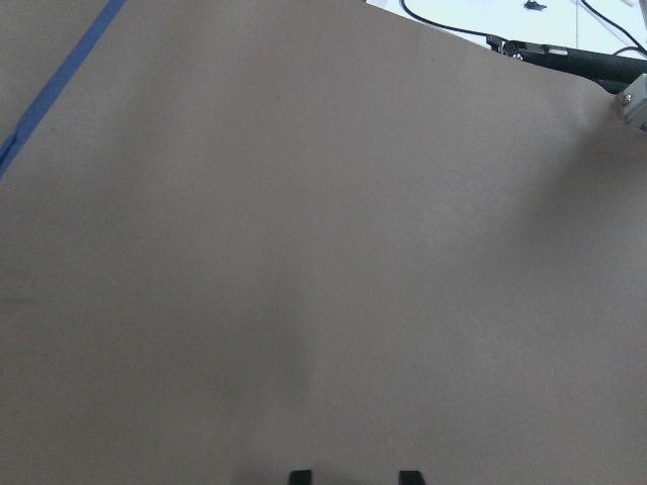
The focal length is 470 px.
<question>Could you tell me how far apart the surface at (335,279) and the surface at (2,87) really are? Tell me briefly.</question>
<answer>21.8cm</answer>
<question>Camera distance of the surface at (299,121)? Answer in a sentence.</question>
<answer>It's about 30.0cm away.</answer>
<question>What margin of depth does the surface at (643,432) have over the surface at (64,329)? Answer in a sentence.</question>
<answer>Depth difference is 3.8cm.</answer>
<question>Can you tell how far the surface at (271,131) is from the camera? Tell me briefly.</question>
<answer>Depth: 29.2cm.</answer>
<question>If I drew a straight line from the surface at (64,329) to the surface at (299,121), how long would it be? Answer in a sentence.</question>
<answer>That's roughly 17.8cm.</answer>
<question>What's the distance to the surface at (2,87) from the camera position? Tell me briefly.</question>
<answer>Approximately 26.6cm.</answer>
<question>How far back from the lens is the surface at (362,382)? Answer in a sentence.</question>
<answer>It's roughly 23.7cm from the lens.</answer>
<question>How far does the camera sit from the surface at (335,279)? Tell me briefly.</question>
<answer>25.9cm or so.</answer>
